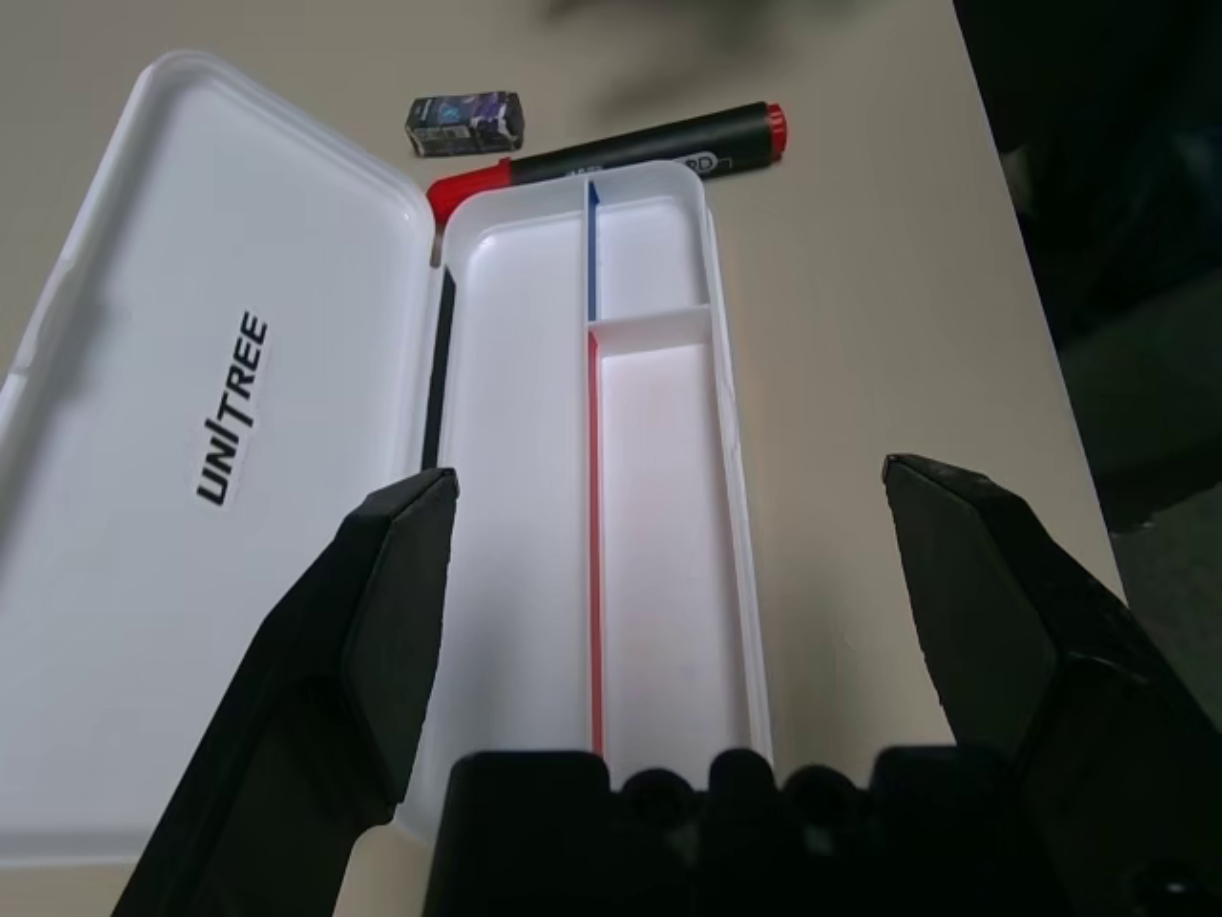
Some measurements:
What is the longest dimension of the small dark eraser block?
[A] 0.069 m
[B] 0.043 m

[B]

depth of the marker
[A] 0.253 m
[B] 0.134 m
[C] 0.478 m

[A]

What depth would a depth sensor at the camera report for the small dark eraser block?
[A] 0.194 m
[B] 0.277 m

[B]

